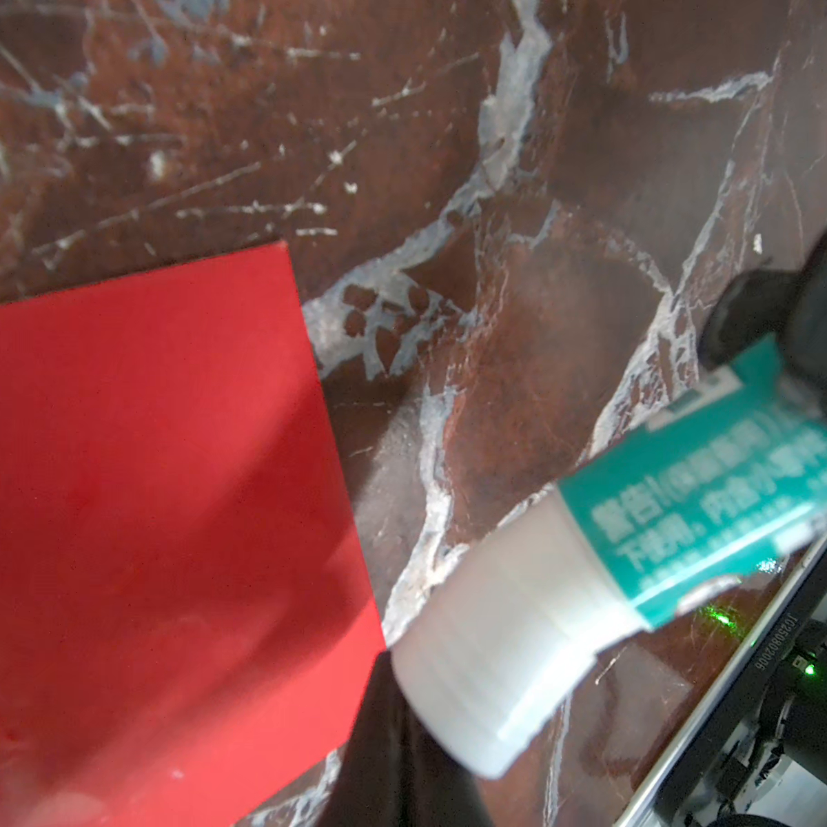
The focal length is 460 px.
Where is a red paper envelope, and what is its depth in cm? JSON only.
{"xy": [62, 613], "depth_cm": 7.7}
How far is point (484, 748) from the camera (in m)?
0.07
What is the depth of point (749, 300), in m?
0.08
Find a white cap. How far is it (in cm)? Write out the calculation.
Pixel: (508, 635)
Endpoints: (425, 725), (593, 552)
Apparent span = √((593 − 425)² + (725 − 552)²) = 241 px
Physical span ≈ 3.4 cm
Distance = focal length × physical span / apparent span = 460 × 3.4 / 241 = 6.5 cm
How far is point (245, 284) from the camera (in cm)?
8.2
